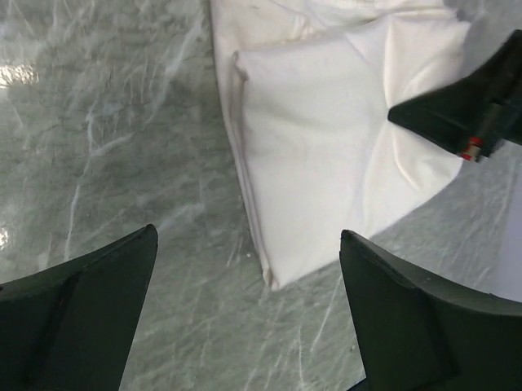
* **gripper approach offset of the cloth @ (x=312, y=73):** 0.154 m
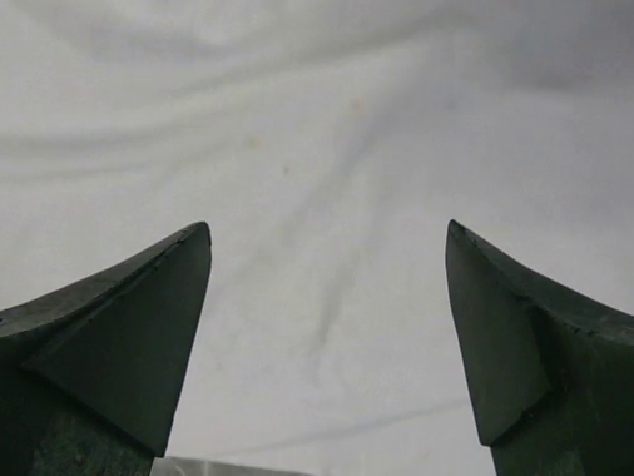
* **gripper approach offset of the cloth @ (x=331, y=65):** 0.080 m
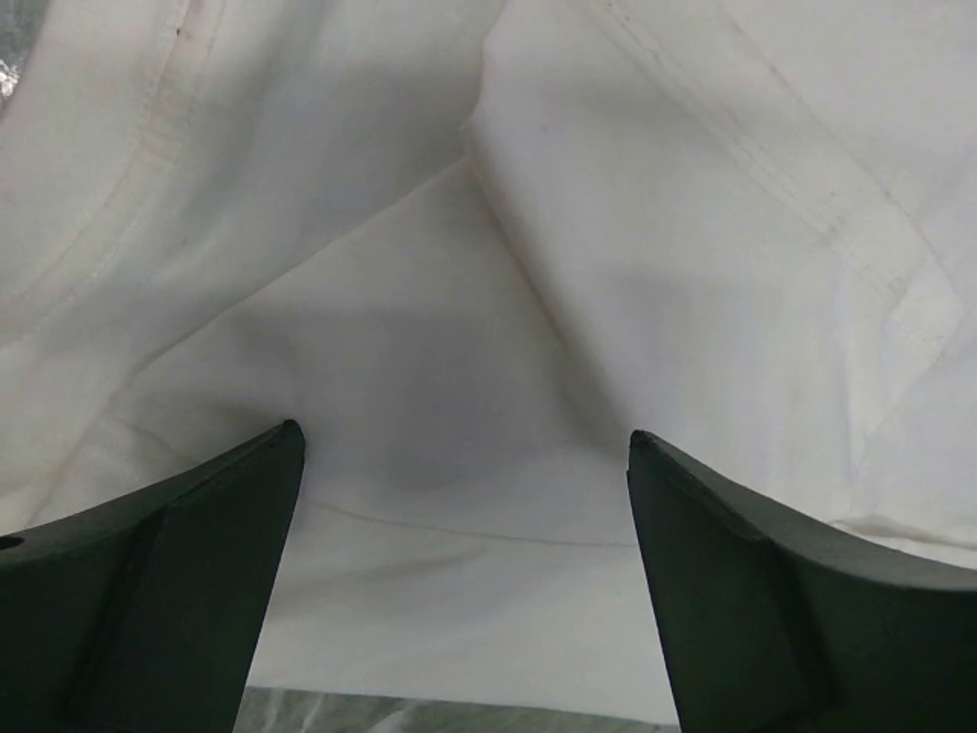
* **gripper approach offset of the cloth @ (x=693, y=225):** 0.058 m
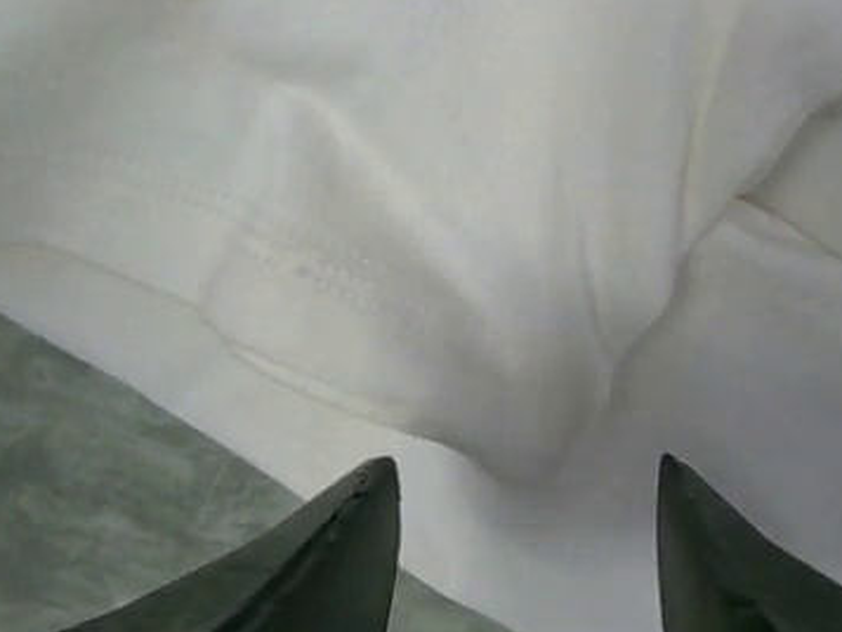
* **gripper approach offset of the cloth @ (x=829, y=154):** 0.040 m
